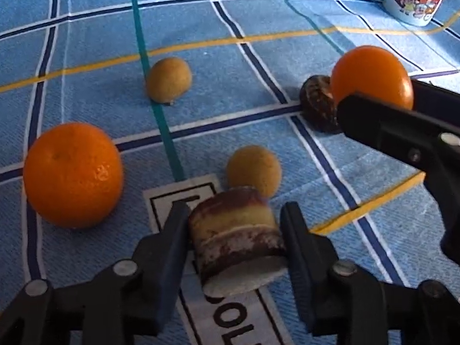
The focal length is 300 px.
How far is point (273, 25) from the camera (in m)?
0.253
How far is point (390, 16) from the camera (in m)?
0.332
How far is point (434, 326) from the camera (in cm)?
5.0
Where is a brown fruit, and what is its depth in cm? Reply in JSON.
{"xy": [170, 75], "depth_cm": 16.8}
